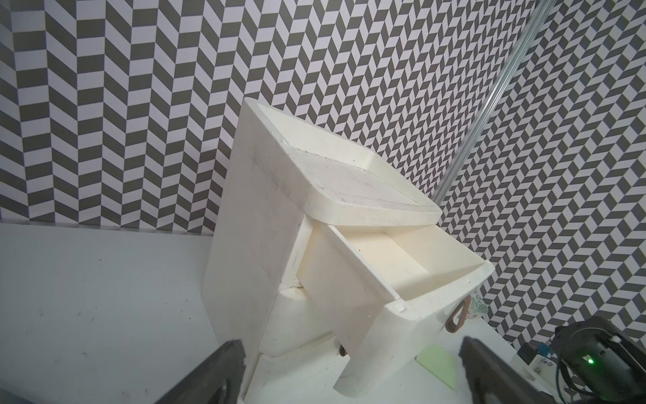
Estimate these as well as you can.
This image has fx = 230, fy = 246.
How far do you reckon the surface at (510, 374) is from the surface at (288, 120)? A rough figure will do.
13 inches
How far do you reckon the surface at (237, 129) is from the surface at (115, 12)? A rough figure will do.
10 inches
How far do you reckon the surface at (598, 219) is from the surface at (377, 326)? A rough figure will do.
29 inches
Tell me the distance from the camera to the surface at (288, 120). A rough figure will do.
12 inches
